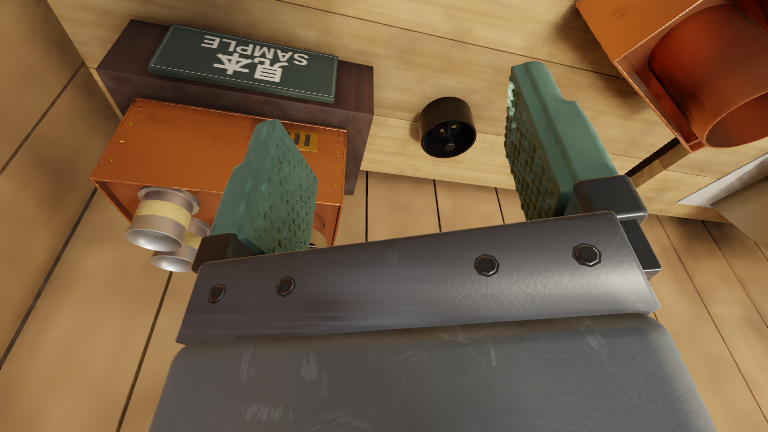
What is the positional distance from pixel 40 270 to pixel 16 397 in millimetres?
154

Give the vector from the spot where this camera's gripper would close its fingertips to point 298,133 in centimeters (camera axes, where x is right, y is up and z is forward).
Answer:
(-10.8, 6.6, 25.6)

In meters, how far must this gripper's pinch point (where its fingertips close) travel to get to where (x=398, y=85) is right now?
0.383

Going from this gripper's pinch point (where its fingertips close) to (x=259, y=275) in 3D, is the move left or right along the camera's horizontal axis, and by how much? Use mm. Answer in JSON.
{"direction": "left", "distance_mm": 34}

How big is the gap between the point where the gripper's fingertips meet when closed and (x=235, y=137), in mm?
297

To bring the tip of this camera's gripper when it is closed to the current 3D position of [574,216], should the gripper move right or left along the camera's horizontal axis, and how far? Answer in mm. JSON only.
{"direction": "right", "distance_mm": 33}

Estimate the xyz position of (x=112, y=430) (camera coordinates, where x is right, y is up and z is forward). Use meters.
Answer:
(-0.324, -0.256, 0.380)

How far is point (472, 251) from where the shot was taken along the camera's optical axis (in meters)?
0.064

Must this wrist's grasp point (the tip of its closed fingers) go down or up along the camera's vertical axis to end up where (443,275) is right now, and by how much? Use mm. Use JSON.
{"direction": "down", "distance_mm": 45}

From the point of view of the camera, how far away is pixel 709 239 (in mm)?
810

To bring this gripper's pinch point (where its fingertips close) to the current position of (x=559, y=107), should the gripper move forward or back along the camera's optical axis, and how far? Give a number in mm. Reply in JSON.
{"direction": "back", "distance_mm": 39}

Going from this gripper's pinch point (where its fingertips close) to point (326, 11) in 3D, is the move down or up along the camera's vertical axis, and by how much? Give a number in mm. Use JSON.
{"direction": "up", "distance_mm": 214}

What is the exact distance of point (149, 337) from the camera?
44.0 cm

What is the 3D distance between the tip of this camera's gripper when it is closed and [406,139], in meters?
0.457

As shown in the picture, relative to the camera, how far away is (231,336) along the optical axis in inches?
2.66

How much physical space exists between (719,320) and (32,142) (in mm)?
1235

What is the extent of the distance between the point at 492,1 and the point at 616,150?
41.1 centimetres

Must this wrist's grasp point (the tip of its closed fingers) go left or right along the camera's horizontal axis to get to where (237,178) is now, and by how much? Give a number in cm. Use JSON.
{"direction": "left", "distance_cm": 5.4}

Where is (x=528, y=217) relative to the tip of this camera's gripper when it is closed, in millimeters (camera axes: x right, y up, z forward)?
(43, -34, -21)

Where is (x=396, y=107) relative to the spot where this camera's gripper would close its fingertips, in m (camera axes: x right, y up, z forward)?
(0.015, 0.140, 0.382)
